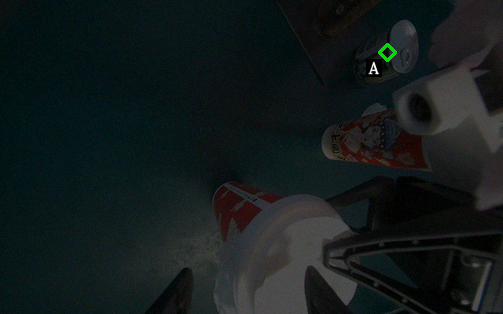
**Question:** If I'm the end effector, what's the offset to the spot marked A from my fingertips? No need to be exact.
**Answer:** Right 9 inches, then up 5 inches, then forward 10 inches.

